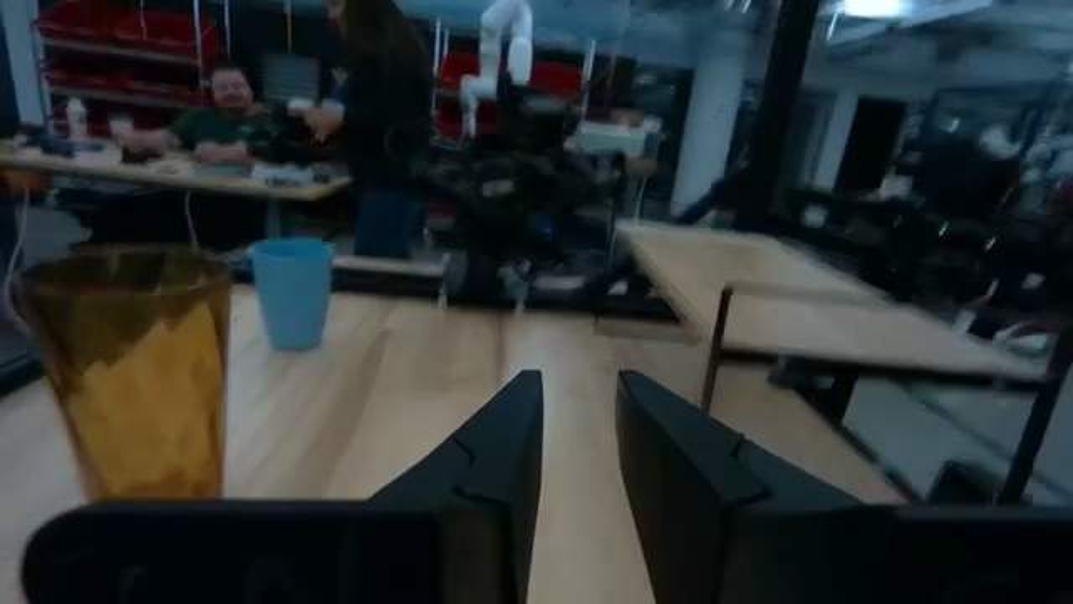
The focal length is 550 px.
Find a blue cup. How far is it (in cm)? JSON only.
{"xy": [292, 260], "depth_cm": 53.3}
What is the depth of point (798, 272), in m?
0.519
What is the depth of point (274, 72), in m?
3.402
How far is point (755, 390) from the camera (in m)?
0.599
